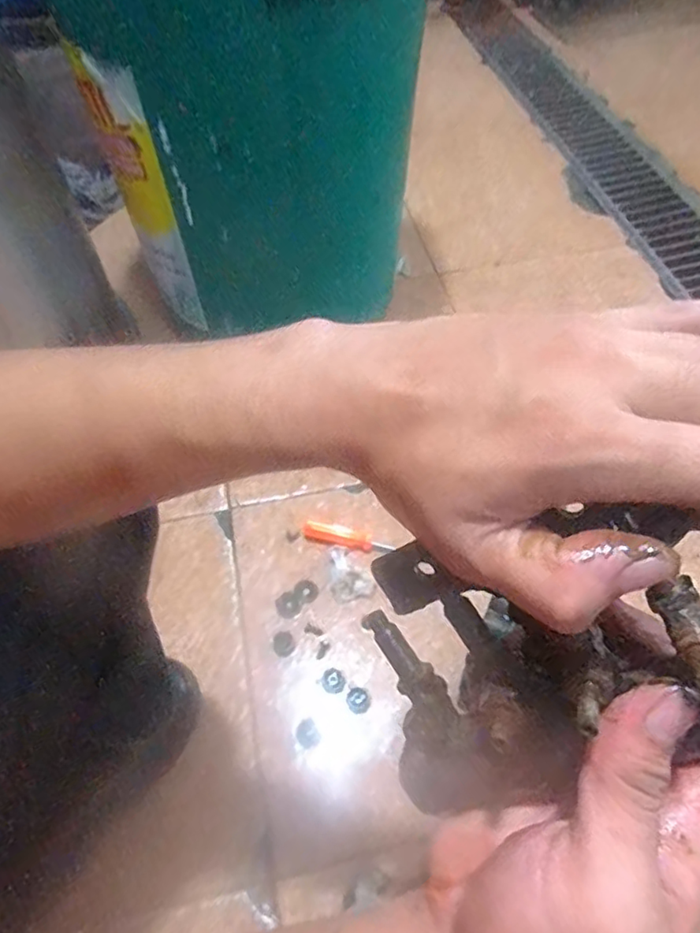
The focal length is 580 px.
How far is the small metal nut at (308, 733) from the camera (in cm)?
60.3
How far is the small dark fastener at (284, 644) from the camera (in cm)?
65.6
